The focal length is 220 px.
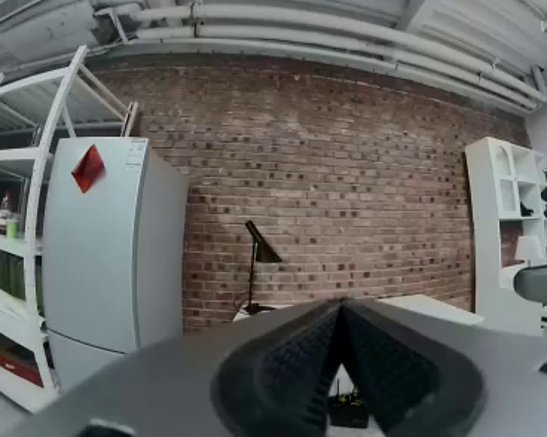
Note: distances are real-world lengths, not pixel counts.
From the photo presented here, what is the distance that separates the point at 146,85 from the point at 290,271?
1.640 meters

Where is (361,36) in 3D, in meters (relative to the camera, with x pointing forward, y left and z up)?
(1.204, -0.558, 1.306)

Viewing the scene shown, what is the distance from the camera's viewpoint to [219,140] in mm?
1422

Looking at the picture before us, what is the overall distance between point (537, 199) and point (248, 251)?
2408 millimetres

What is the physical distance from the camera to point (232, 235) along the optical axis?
4.563ft

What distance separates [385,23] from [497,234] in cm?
187.1

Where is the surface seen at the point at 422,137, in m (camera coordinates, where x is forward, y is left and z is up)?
(1.410, -1.144, 0.633)

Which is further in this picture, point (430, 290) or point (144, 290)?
point (430, 290)

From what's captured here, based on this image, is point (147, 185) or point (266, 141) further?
point (266, 141)

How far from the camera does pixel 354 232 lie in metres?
1.381

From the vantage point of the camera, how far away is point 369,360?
0.083m

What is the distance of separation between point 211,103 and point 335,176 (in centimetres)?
97.3

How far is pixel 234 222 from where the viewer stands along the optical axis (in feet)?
4.576

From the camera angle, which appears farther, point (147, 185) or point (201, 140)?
point (201, 140)

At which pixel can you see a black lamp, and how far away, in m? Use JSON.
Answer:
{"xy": [259, 245], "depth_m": 1.212}

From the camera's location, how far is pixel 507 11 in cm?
65.4

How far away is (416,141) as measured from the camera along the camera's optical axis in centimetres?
140.9

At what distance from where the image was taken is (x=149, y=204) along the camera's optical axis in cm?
91.7
